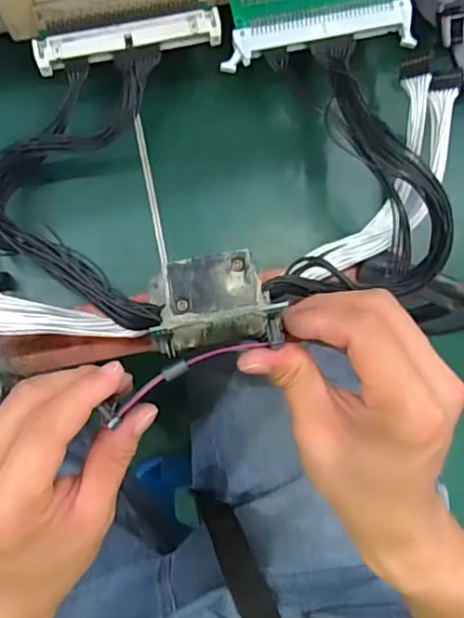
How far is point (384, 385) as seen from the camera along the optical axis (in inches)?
9.77

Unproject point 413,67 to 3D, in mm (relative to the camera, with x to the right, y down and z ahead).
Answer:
(100, -134, 322)

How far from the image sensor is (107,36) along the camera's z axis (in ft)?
1.006

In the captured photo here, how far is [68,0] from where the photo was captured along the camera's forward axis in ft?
1.000

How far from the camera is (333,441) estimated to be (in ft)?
0.896

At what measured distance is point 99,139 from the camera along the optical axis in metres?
0.314

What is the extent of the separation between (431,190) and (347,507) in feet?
0.520

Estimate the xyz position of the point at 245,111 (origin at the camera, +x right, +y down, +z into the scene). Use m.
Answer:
(0.008, -0.122, 0.355)

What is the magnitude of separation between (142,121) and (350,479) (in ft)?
0.762

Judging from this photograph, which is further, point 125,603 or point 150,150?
point 125,603

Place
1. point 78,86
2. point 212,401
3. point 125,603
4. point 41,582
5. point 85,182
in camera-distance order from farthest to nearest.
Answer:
point 212,401 > point 125,603 > point 85,182 > point 78,86 > point 41,582

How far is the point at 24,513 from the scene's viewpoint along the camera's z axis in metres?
0.244

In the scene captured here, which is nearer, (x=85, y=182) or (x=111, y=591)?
(x=85, y=182)

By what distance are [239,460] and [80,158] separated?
11.25 inches

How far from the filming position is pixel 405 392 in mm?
247

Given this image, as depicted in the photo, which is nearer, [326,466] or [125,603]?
[326,466]

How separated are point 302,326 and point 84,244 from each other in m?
0.148

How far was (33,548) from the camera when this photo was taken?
25.3cm

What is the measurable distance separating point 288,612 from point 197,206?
0.935 feet

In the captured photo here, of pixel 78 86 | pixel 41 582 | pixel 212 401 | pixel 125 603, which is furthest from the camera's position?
pixel 212 401

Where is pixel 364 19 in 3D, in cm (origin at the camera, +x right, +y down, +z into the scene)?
(7.4, -16.1, 32.4)

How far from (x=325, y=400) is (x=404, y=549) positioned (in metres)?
0.083

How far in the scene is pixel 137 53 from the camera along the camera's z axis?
30.7 centimetres
